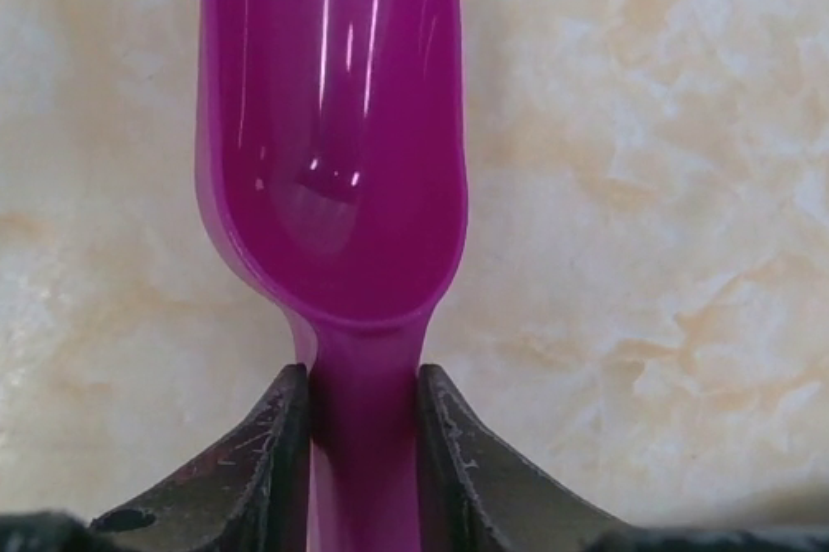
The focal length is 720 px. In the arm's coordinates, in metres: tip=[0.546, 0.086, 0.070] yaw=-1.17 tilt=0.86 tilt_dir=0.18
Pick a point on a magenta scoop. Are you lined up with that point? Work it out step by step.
Magenta scoop: pixel (335, 130)
Going straight down, the gripper lands at: (368, 381)
Error right in the image ≈ -0.004 m
Error up in the image ≈ 0.056 m
Image right, in the arm's axes = (cos(yaw), sin(yaw)) = (cos(-1.17), sin(-1.17)) = (0.390, -0.921)
Image up, in the arm's axes = (-sin(yaw), cos(yaw)) = (0.921, 0.390)
Move = error right * image right + error up * image up = -0.004 * (0.390, -0.921) + 0.056 * (0.921, 0.390) = (0.050, 0.026) m
New position = tip + move = (0.546, 0.086) + (0.050, 0.026) = (0.596, 0.112) m
Distance to move = sqrt(0.050^2 + 0.026^2) = 0.056 m
Lined up (within 0.02 m)? 0.056 >= 0.02, so no
